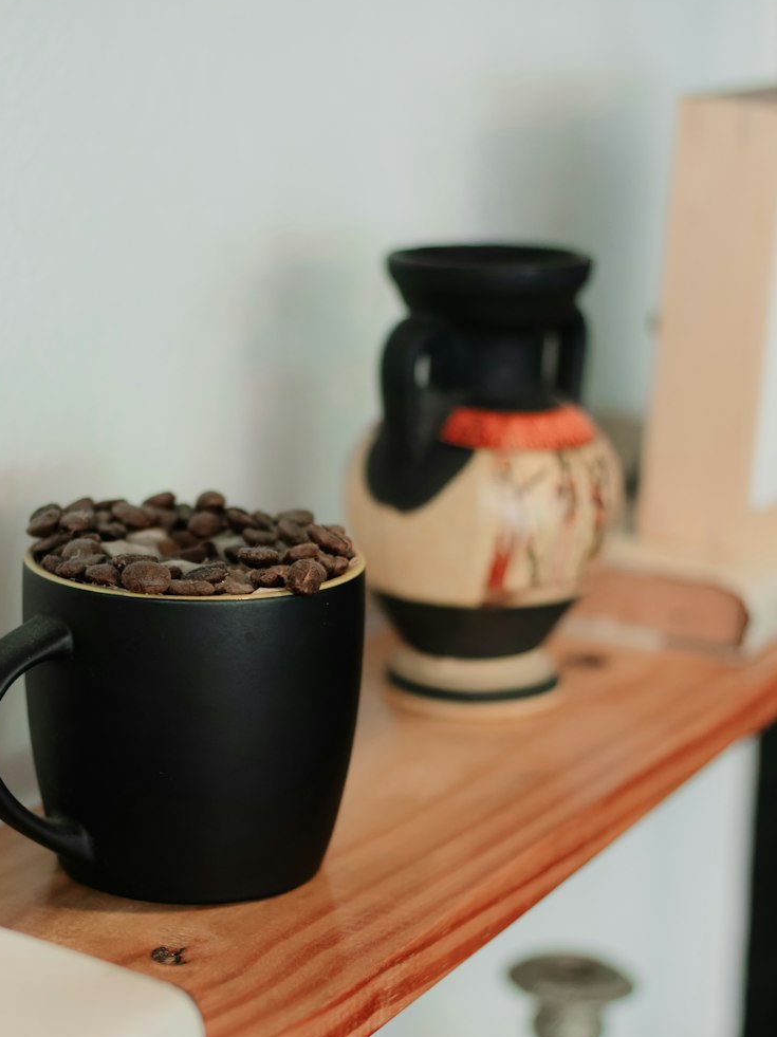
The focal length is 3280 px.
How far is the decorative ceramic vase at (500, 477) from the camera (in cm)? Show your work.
Opposite edges: (483, 244), (483, 710)
Real span ≈ 14.5 cm
Apparent span = 710 - 244 = 466 px
Distance from the camera = focal length × real span / apparent span = 3280 × 14.5 / 466 = 102.1 cm
